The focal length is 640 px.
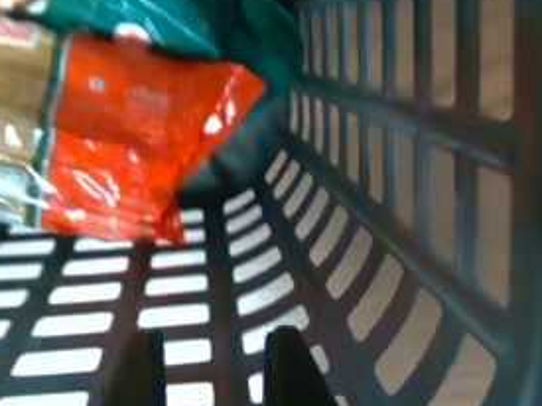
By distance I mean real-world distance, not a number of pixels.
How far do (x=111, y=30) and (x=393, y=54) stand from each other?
115mm

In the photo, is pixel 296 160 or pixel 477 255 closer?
pixel 477 255

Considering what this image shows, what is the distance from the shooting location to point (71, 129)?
230 mm

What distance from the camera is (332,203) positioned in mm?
233

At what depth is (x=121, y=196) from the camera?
241 mm

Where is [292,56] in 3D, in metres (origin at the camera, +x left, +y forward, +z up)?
(-0.009, 0.266, 0.062)

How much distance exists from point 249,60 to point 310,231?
0.072 metres

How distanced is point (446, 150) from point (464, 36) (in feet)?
0.086

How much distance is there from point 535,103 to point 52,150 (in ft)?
0.576

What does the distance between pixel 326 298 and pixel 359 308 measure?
0.064 ft

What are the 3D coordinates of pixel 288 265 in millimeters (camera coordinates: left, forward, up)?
(-6, 235, -22)

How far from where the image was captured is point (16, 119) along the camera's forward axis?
228 millimetres

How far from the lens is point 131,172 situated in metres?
0.237

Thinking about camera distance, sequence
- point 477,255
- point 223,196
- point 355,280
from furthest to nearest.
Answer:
point 223,196
point 355,280
point 477,255

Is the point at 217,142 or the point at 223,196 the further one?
the point at 223,196

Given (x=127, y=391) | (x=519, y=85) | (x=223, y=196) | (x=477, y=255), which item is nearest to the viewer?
(x=127, y=391)

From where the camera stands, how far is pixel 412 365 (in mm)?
154

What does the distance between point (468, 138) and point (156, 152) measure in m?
0.131

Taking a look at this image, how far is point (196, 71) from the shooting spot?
23.6cm

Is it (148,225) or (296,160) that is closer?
(148,225)

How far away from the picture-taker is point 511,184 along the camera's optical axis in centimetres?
11.9

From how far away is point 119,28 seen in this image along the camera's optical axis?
9.16 inches

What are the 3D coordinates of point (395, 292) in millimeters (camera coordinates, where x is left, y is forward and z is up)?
(-32, 173, -23)
